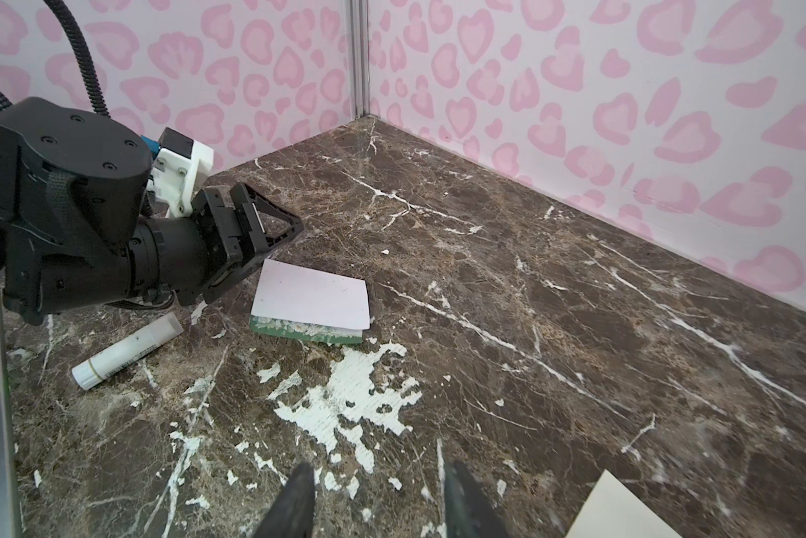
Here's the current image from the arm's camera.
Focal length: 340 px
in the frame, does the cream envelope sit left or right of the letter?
Right.
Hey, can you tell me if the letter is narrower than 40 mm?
No.
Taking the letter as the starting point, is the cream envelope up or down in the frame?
Down.
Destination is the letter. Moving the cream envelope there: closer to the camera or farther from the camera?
Farther.
